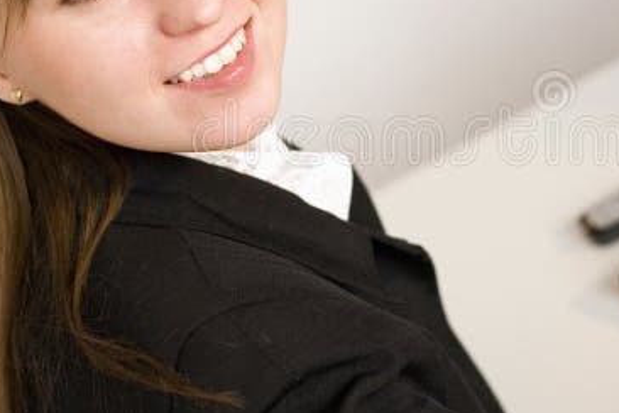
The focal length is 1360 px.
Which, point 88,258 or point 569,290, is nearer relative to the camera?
point 88,258

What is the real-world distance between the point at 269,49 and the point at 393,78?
1341 mm

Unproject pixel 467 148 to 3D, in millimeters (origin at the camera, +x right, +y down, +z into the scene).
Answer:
(184, -68, 1573)

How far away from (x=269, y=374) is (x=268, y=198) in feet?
0.67

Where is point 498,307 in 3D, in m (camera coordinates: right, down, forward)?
(0.18, 0.10, 1.28)

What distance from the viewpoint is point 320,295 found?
2.94ft

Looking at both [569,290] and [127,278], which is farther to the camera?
[569,290]

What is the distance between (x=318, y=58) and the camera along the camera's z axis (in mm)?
2263

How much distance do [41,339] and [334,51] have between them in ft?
4.47

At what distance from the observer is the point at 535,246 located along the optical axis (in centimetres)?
134

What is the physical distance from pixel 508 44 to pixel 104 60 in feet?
5.20

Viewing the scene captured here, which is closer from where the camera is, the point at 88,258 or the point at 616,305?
the point at 88,258

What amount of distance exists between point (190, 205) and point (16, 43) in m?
0.16

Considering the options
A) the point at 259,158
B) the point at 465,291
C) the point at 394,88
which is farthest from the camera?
the point at 394,88

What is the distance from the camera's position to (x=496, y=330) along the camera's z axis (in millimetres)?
1250

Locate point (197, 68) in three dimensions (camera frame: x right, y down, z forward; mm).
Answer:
(-78, -96, 949)

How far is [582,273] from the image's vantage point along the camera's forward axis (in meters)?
1.27

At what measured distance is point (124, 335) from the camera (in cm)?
90

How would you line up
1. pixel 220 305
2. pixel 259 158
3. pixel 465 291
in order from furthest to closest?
pixel 465 291, pixel 259 158, pixel 220 305

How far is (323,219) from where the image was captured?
1012mm

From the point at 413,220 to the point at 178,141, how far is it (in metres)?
0.55

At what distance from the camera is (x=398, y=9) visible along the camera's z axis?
91.1 inches

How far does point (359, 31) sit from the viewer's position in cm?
229
